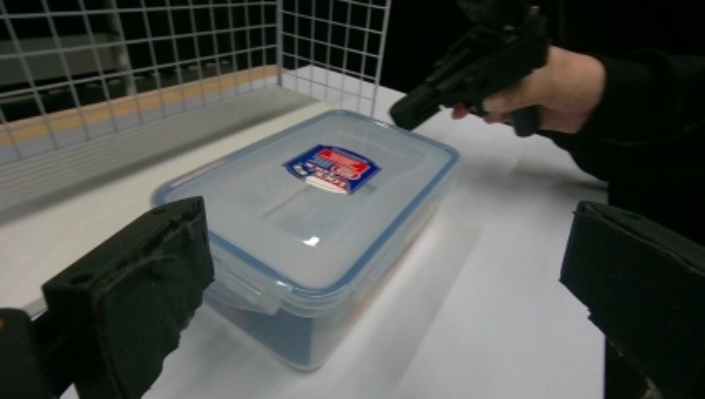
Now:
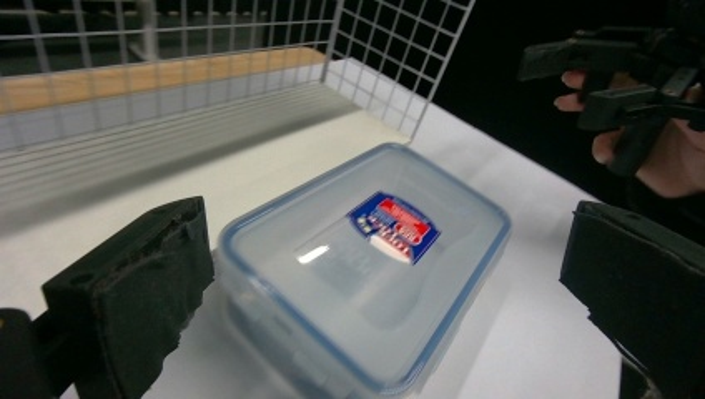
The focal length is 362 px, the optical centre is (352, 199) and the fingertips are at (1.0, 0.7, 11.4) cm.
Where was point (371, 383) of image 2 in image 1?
[299, 290]
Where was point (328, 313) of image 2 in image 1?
[257, 238]
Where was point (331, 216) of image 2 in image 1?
[267, 167]
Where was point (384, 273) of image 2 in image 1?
[319, 203]
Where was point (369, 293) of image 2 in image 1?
[303, 219]
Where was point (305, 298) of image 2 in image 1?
[235, 230]
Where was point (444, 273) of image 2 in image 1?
[384, 199]
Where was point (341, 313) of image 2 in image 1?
[271, 237]
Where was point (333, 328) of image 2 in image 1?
[260, 250]
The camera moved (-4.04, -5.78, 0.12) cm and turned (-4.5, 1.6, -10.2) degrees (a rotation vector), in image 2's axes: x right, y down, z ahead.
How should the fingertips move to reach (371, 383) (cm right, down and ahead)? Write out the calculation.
In image 1: (299, 290)
Lens distortion: small
Corrected for the turn = (299, 290) rotated by (4.5, -1.6, 10.2) degrees = (277, 249)
Parallax in y = 249 - 383 = -134 px
Pixels from centre = 249 - 199 = 50 px
Depth = (focal length × move down - pixels from centre × move ahead) / parallax = (362 × (-5.78) - 50 × 0.12) / (-134) = (-2092.36 - 6) / (-134) = -2098.36 / (-134) = 15.7 cm
Right of the camera = (x - centre x) × depth / focal length = (371 - 352) × 15.7 / 362 = 0.8 cm
Down from the camera = (y - centre y) × depth / focal length = (383 - 199) × 15.7 / 362 = 8.0 cm
From the fingertips = (right, down, depth) - fingertips = (0.8, 8.0, 15.7) - (1.0, 0.7, 11.4) = (-0.2, 7.3, 4.3) cm
Would closing now pinch that exact spot? no
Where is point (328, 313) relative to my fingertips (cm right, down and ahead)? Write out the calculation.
In image 1: (257, 238)
Lens distortion: small
Corrected for the turn = (257, 238) rotated by (4.5, -1.6, 10.2) degrees = (244, 191)
Parallax in y = 191 - 313 = -122 px
Pixels from centre = 191 - 199 = -8 px
Depth = (focal length × move down - pixels from centre × move ahead) / parallax = (362 × (-5.78) - (-8) × 0.12) / (-122) = (-2092.36 - (-0.96)) / (-122) = -2091.4 / (-122) = 17.1 cm
Right of the camera = (x - centre x) × depth / focal length = (328 - 352) × 17.1 / 362 = -1.1 cm
Down from the camera = (y - centre y) × depth / focal length = (313 - 199) × 17.1 / 362 = 5.4 cm
From the fingertips = (right, down, depth) - fingertips = (-1.1, 5.4, 17.1) - (1.0, 0.7, 11.4) = (-2.1, 4.7, 5.7) cm
Would closing now pinch that exact spot? no
